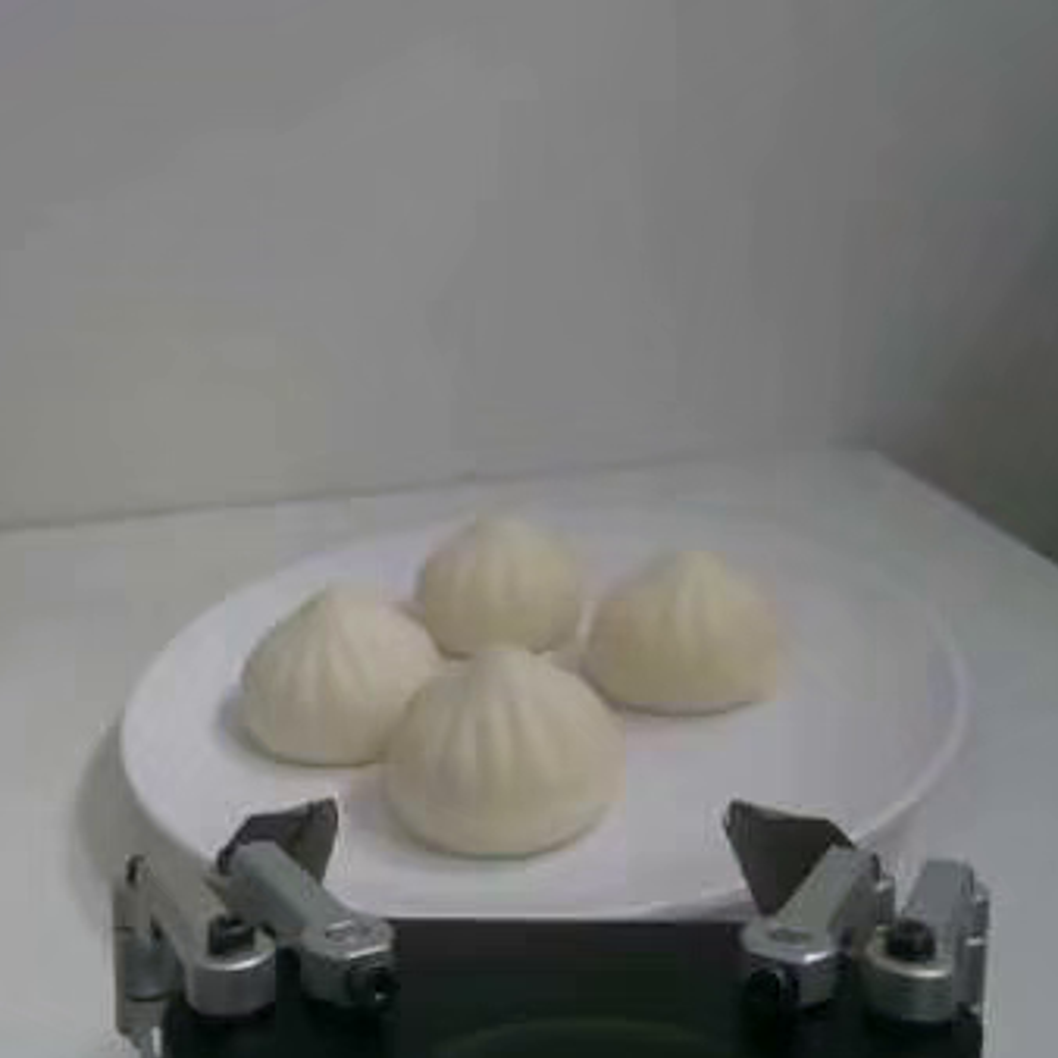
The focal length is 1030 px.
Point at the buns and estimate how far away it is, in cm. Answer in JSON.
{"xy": [505, 746], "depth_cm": 31.3}
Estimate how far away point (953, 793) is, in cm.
36.1
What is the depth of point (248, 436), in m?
0.689
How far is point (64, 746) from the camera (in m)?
0.423
